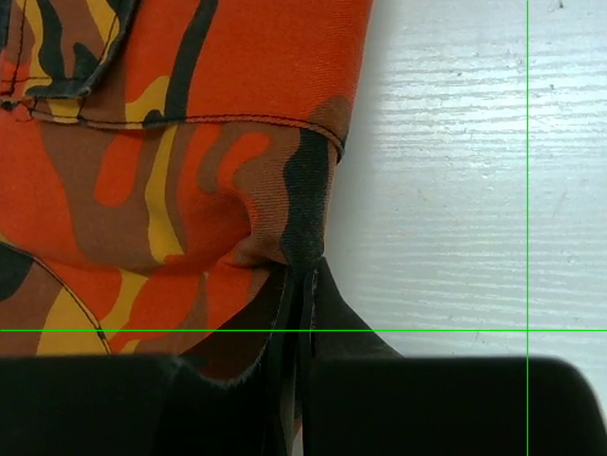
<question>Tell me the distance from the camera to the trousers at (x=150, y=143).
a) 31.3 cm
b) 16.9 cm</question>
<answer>b) 16.9 cm</answer>
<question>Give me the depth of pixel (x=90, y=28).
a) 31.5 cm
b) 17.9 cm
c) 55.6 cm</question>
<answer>b) 17.9 cm</answer>
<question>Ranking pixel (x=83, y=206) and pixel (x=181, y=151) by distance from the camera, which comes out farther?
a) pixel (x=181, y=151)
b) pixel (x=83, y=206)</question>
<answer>b) pixel (x=83, y=206)</answer>
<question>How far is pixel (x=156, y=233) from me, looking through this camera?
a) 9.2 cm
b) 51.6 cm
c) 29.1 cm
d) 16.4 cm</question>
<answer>d) 16.4 cm</answer>
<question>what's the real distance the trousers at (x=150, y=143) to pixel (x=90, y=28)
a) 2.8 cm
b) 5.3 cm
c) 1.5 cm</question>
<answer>b) 5.3 cm</answer>
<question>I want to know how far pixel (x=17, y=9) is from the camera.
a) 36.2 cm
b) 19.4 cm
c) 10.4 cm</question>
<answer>b) 19.4 cm</answer>
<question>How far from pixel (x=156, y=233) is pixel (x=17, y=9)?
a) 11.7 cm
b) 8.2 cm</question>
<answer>a) 11.7 cm</answer>
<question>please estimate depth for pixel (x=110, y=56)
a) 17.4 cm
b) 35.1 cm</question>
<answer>a) 17.4 cm</answer>
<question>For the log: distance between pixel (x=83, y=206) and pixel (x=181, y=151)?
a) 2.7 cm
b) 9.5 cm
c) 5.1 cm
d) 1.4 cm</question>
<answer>c) 5.1 cm</answer>
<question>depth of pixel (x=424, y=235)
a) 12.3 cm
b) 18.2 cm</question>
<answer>b) 18.2 cm</answer>
